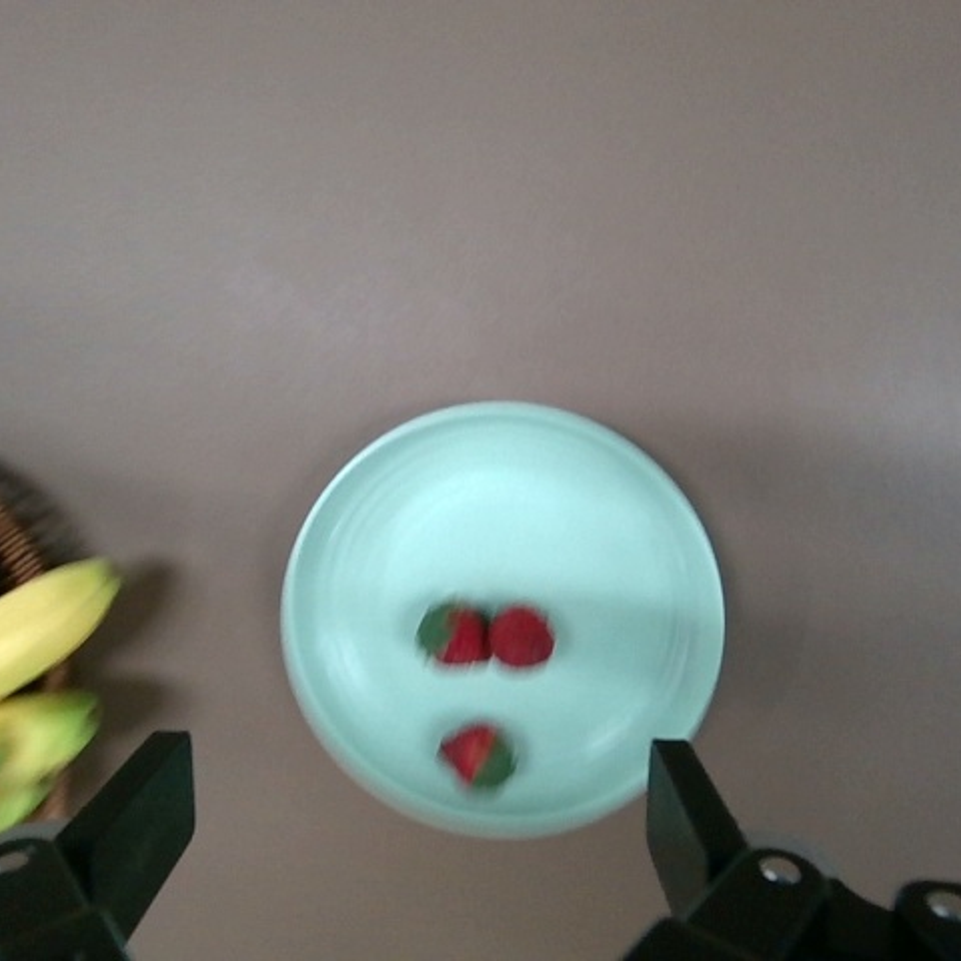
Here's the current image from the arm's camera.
Q: Toward the plate near <493, 505>, how far does the small red strawberry near <479, 751> need to go in each camera direction: left/right, up/down, forward/back?
A: right by 0.6 centimeters; up by 11.6 centimeters; back by 0.2 centimeters
Q: Is the small red strawberry near <479, 751> narrow enough for the fingers, given they open to 1 centimeter? (Y/N)
A: N
